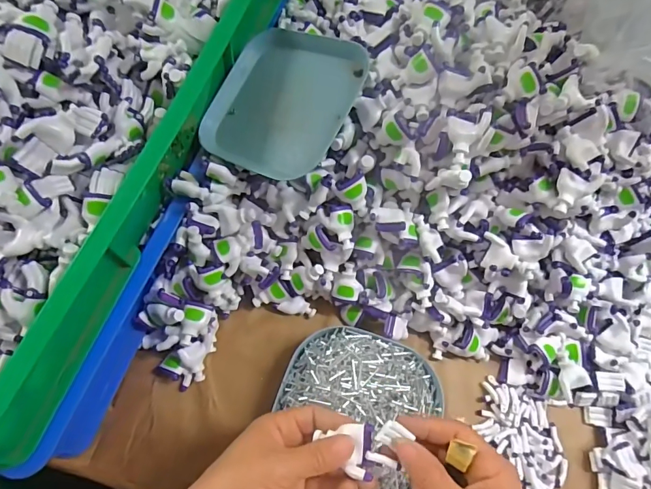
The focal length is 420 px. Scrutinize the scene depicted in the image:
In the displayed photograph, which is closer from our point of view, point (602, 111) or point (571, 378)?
point (602, 111)

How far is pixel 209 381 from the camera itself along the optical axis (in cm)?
40.0

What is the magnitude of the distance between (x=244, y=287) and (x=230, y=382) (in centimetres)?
9.1

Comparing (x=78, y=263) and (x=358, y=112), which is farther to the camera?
(x=358, y=112)

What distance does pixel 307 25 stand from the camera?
0.44m

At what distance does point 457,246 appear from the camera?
40.6 cm

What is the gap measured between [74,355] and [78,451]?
103mm

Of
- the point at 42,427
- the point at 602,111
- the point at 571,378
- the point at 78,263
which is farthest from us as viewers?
the point at 571,378

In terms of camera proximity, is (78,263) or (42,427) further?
(42,427)

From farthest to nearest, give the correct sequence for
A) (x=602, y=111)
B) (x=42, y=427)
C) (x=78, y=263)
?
(x=602, y=111) → (x=42, y=427) → (x=78, y=263)

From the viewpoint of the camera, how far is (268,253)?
1.330ft

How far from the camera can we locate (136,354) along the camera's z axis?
1.321 feet

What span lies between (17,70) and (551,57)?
454mm

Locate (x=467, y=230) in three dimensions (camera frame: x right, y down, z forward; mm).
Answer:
(133, -13, 393)

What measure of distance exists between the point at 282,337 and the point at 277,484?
170 millimetres

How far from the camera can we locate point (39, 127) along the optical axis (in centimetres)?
31.3

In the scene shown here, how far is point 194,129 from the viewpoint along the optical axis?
0.40 metres

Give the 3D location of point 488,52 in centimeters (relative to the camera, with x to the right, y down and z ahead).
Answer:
(14.0, -16.5, 36.2)

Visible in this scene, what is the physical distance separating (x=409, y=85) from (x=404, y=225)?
121mm

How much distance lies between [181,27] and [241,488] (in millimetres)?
360

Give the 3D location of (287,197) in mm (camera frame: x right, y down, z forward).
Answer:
(-35, -44, 391)

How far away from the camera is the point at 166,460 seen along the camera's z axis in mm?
377

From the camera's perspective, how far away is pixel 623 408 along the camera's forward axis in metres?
0.39
